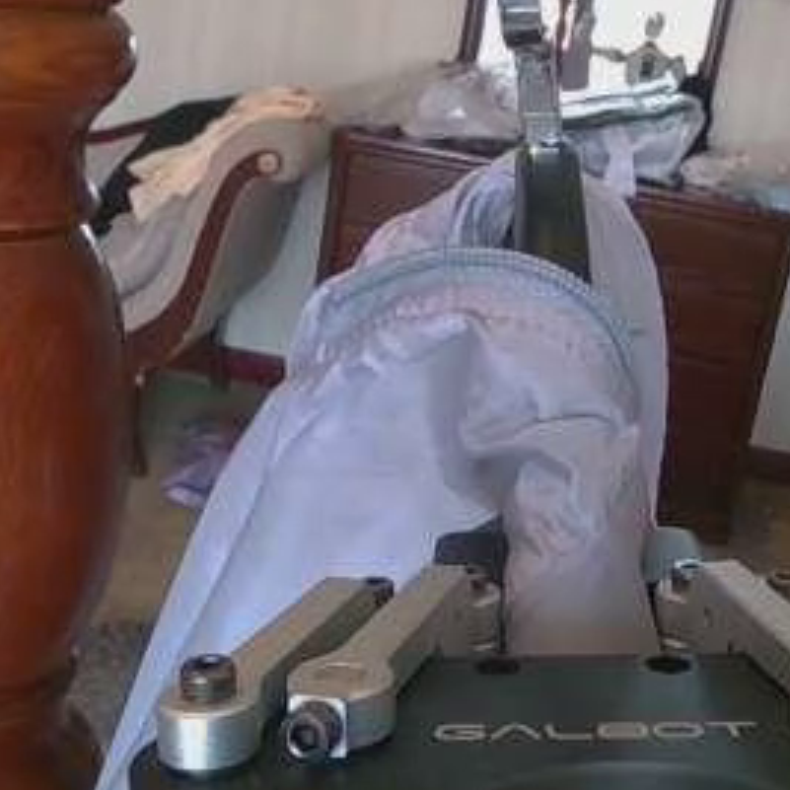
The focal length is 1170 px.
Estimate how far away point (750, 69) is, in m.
3.255
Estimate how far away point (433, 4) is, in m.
3.277
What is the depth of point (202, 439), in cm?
310.4
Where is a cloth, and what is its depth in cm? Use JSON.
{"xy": [173, 170], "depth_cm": 274.3}
